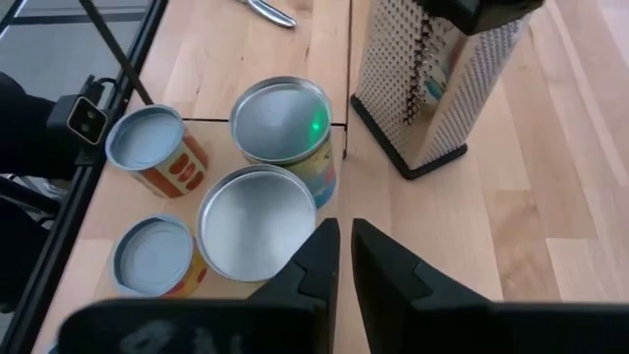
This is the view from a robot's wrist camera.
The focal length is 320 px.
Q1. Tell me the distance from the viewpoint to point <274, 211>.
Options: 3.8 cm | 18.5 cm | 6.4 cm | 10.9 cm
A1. 18.5 cm

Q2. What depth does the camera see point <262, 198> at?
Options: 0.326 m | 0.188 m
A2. 0.188 m

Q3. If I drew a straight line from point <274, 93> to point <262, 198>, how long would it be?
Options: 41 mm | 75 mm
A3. 75 mm

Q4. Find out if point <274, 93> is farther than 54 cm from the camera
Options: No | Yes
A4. No

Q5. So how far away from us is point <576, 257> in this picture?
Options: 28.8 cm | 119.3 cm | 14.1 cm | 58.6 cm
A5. 28.8 cm

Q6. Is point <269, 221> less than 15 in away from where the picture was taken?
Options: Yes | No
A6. Yes

